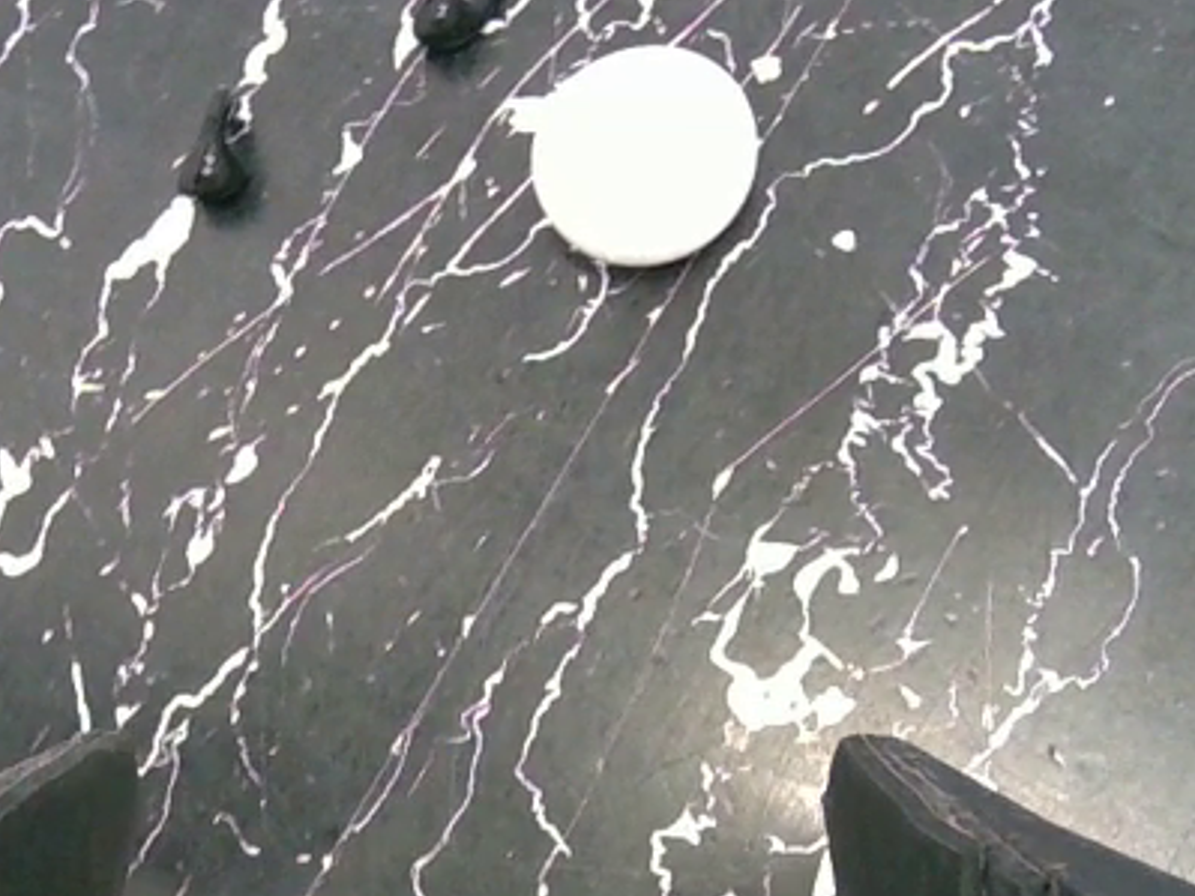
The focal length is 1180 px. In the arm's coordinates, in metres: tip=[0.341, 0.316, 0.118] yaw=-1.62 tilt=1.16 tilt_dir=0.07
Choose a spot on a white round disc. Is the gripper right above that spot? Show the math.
White round disc: at (645, 145)
Going straight down, the gripper lands at: (616, 827)
Gap right in the picture ≈ 0.013 m
Gap up in the picture ≈ 0.145 m
Picture right, in the arm's axes = (cos(yaw), sin(yaw)) = (cos(-1.62), sin(-1.62)) = (-0.049, -0.999)
Picture up, in the arm's axes = (-sin(yaw), cos(yaw)) = (0.999, -0.049)
Move = gap right × picture right + gap up × picture up = 0.013 × (-0.049, -0.999) + 0.145 × (0.999, -0.049) = (0.144, -0.020) m
Goal = tip + move = (0.341, 0.316) + (0.144, -0.020) = (0.485, 0.296) m
Distance to move = √(0.144² + (-0.020)²) = 0.145 m
Lined up (within 0.02 m)? 0.145 ≥ 0.02, so no
